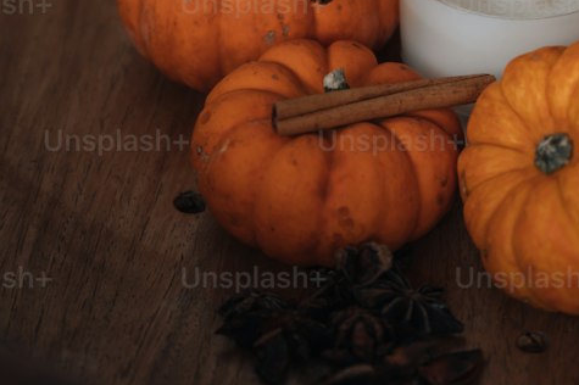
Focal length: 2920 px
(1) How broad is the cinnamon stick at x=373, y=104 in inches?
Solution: 0.4 inches.
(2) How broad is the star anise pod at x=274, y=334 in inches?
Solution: 1.2 inches.
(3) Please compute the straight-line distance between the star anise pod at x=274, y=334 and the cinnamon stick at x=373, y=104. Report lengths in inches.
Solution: 2.9 inches.
